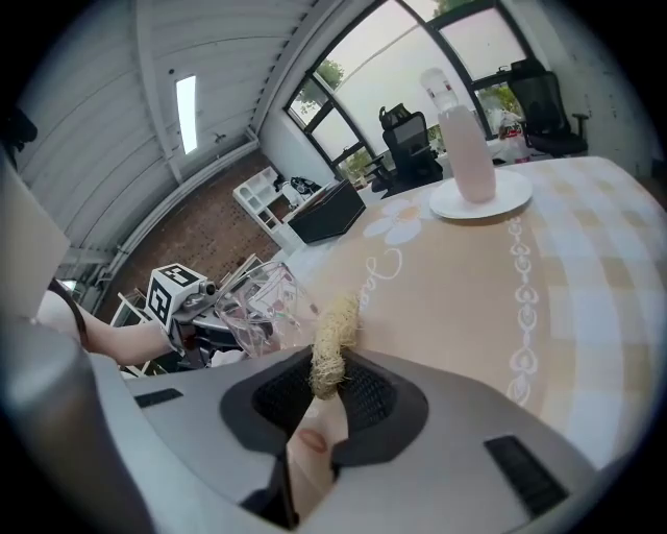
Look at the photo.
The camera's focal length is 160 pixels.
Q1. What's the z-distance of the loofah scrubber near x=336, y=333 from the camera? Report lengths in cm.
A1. ~11.0cm

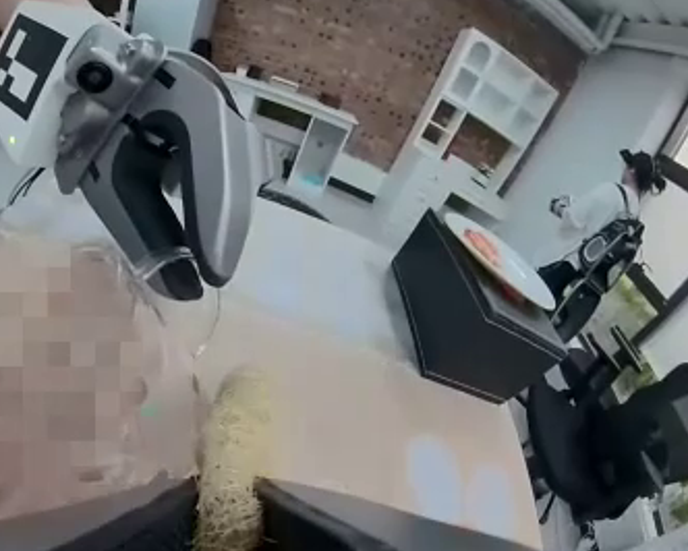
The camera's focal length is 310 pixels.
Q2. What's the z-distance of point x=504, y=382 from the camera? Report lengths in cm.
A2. ~31.9cm

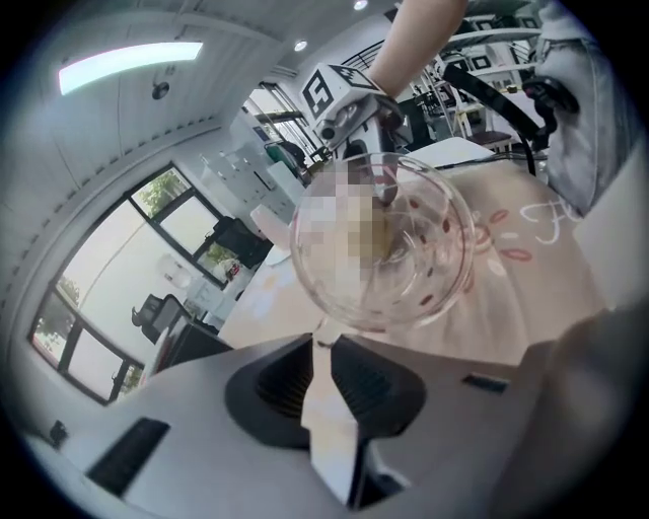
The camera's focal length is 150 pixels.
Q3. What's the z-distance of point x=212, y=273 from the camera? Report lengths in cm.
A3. ~205.4cm

